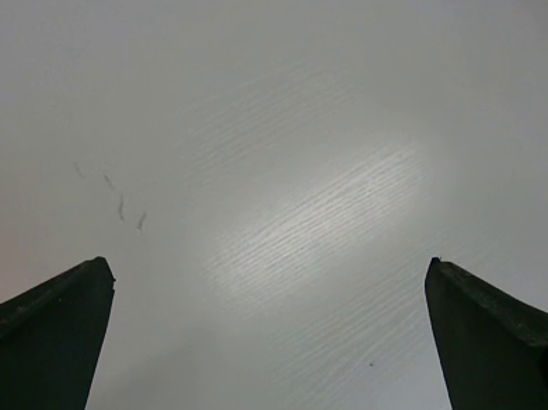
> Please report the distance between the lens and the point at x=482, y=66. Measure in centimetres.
I'd say 48.0 cm.
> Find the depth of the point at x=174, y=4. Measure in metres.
Its depth is about 0.431 m.
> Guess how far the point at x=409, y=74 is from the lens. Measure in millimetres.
Estimated at 463 mm.
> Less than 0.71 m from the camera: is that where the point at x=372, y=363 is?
yes
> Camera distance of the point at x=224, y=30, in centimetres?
It's about 43.6 cm away.
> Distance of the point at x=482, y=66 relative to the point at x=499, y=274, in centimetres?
Somewhere around 18.4 cm.
